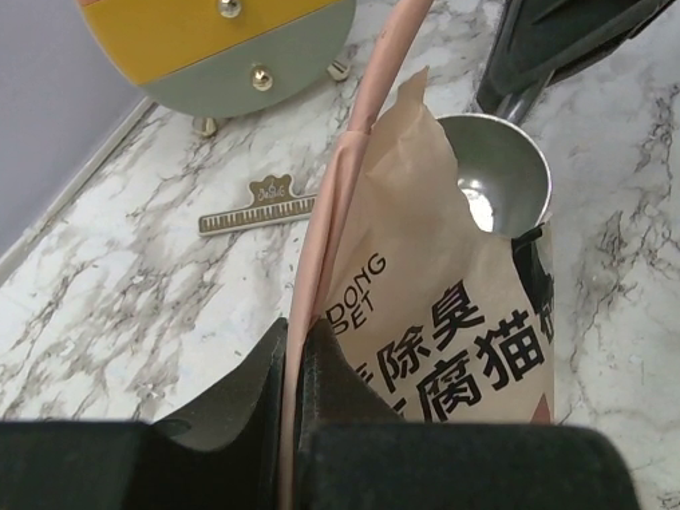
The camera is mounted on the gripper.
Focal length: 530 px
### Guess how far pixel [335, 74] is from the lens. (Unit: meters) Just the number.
0.551

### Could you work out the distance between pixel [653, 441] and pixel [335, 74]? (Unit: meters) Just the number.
0.428

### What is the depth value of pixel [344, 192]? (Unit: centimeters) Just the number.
12.7

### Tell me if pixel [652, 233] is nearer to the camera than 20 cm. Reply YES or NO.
NO

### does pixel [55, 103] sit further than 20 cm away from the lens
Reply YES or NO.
YES

